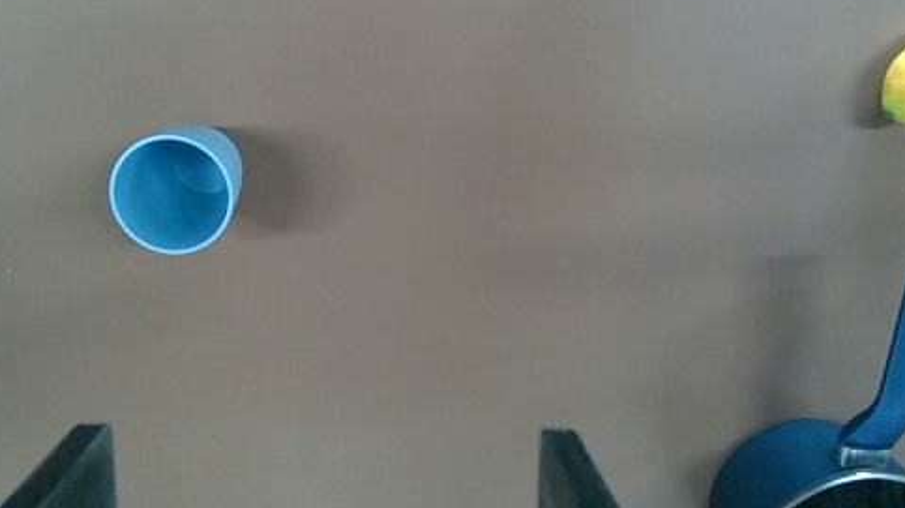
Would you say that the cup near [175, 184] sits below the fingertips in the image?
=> No.
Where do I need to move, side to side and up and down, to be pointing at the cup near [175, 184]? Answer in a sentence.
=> The gripper is lined up with the cup near [175, 184] once it moves 5.5 inches left and 0.5 inches up.
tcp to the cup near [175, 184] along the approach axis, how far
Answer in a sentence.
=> To be level with the cup near [175, 184], the gripper must still advance 15.3 inches.
